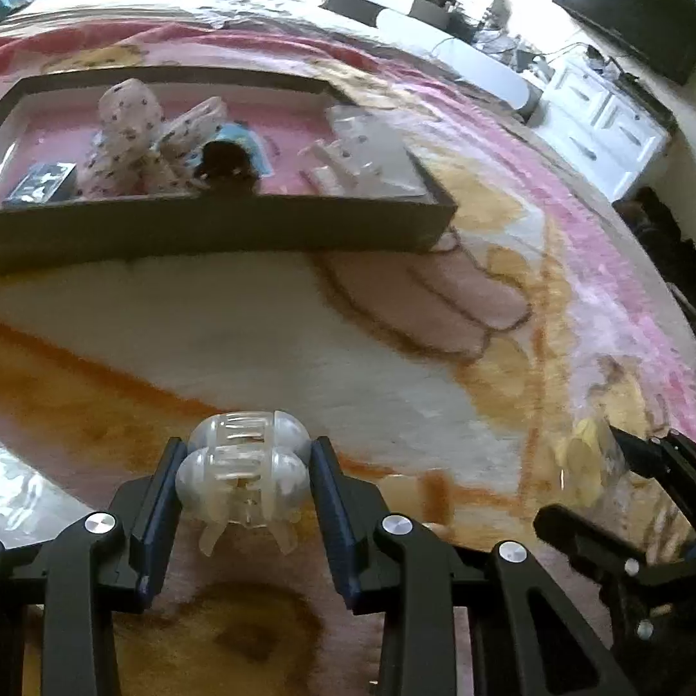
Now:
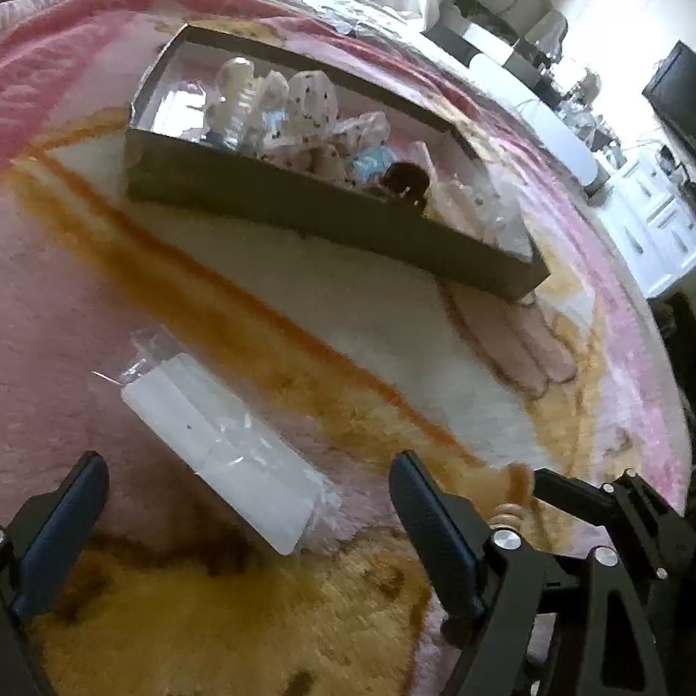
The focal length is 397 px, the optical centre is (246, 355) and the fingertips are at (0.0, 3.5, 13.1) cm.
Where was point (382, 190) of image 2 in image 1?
[192, 182]
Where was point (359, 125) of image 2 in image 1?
[190, 118]
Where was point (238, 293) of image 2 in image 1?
[51, 351]
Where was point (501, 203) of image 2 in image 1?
[369, 146]
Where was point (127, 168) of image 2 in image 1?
out of view
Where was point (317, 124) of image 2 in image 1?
[132, 136]
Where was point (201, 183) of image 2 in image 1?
[5, 246]
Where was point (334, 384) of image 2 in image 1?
[155, 426]
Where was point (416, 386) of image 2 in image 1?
[277, 399]
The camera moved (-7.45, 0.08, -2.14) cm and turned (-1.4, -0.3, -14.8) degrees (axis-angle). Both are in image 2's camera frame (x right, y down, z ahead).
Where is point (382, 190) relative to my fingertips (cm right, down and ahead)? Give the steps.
Same point in image 1: (192, 182)
Lens distortion: too large to triangulate
Depth by eye ≈ 19.0 cm
Right of the camera ≈ 7.2 cm
Down from the camera ≈ -8.8 cm
Offset = (right, down, depth) - fingertips = (7.2, -8.8, 19.0) - (0.0, 3.5, 13.1) = (7.2, -12.3, 5.9) cm
Between the fingers? no
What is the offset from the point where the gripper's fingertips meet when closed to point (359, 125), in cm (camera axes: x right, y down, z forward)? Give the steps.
Same point in image 1: (190, 118)
Lens distortion: too large to triangulate
Depth by eye ≈ 24.0 cm
Right of the camera ≈ 8.1 cm
Down from the camera ≈ -16.4 cm
Offset = (right, down, depth) - fingertips = (8.1, -16.4, 24.0) - (0.0, 3.5, 13.1) = (8.1, -19.9, 10.9) cm
Between the fingers? no
